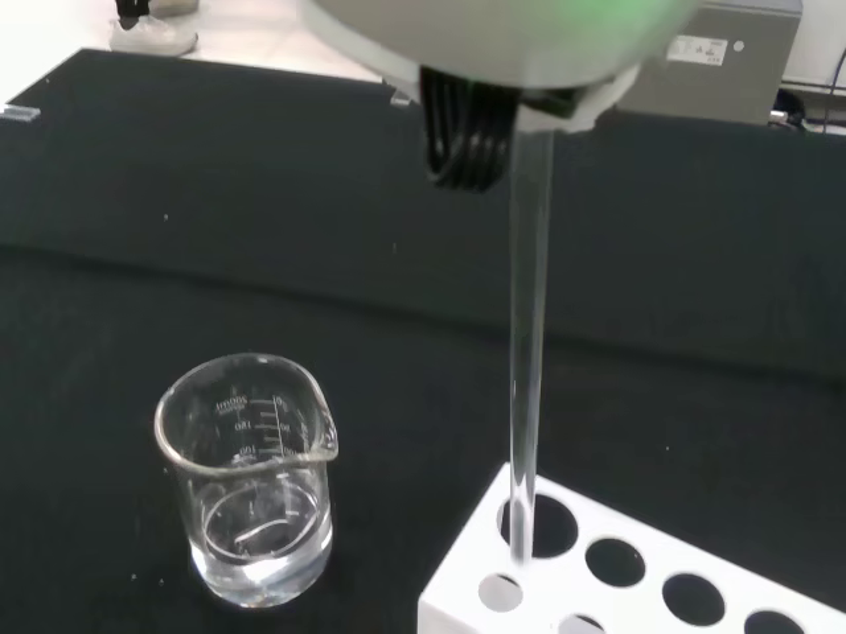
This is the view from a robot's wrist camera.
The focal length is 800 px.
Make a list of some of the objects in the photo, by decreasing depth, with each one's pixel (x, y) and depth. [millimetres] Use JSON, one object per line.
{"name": "white shoe", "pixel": [150, 36], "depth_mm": 2513}
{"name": "gray box", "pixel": [759, 36], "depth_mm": 2012}
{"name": "glass beaker", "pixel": [249, 440], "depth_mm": 385}
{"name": "white test tube rack", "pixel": [477, 588], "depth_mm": 284}

